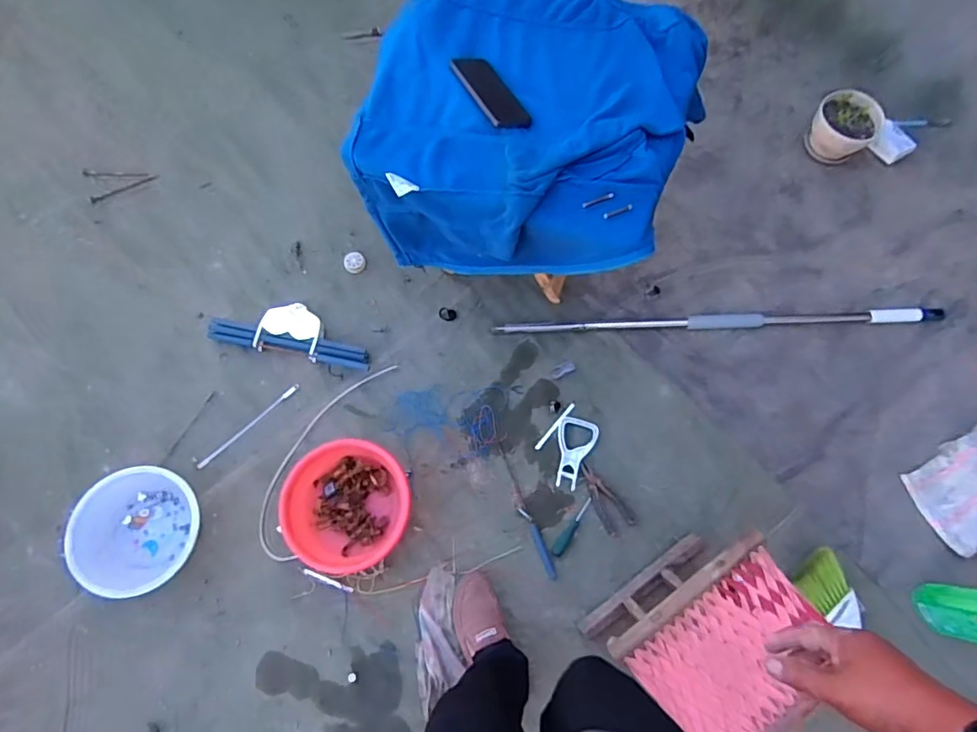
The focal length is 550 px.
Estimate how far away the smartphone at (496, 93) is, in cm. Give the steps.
Opposite edges: (463, 58), (518, 129)
Actual size parallel to the image plane ~ 14.8 cm
Size in the image = sqrt((518 - 463)**2 + (129 - 58)**2) = 90 px
Distance = focal length * actual size / size in the image = 550 * 14.8 / 90 = 90.4 cm
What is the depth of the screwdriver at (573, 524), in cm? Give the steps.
Opposite edges: (591, 501), (551, 553)
Actual size parallel to the image plane ~ 14.4 cm
Size in the image = sqrt((591 - 551)**2 + (553 - 501)**2) = 66 px
Distance = focal length * actual size / size in the image = 550 * 14.4 / 66 = 120.0 cm
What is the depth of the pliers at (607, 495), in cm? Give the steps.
Opposite edges: (582, 467), (618, 532)
Actual size parallel to the image plane ~ 16.5 cm
Size in the image = sqrt((618 - 582)**2 + (532 - 467)**2) = 74 px
Distance = focal length * actual size / size in the image = 550 * 16.5 / 74 = 122.6 cm
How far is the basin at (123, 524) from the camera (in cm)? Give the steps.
Opposite edges: (64, 532), (199, 532)
Actual size parallel to the image plane ~ 28.7 cm
Size in the image = 199 - 64 = 135 px
Distance = focal length * actual size / size in the image = 550 * 28.7 / 135 = 116.9 cm
